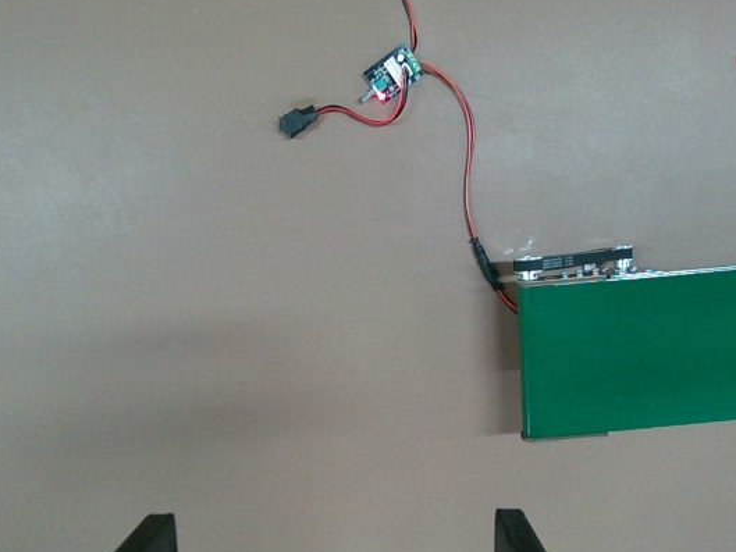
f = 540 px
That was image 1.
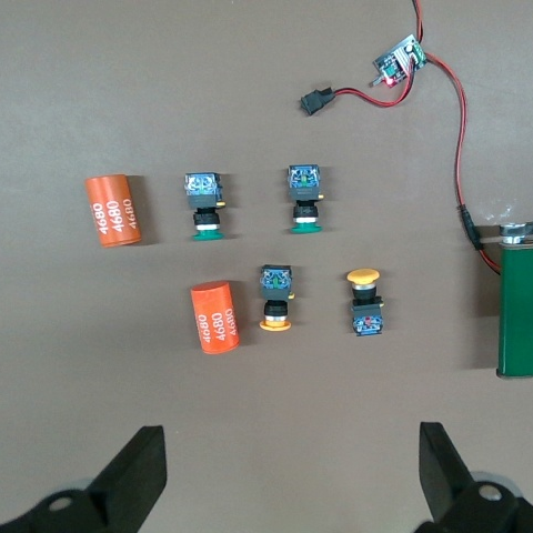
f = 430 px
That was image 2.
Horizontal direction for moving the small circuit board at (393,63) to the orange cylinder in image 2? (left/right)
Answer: Left
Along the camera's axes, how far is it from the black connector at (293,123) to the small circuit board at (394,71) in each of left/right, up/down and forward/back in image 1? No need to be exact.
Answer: 98 mm to the right, 47 mm up and 8 mm back
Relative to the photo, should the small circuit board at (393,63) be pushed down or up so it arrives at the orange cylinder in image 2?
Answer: Down
